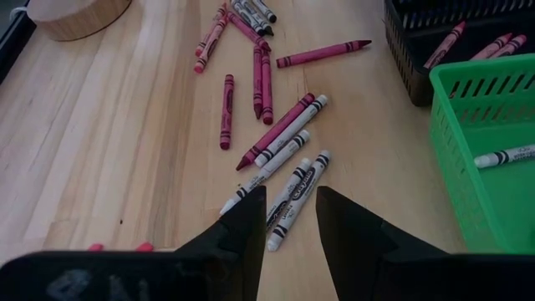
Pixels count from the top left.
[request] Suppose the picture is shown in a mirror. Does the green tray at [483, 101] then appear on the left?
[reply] yes
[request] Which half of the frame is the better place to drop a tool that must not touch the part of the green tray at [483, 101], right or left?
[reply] left
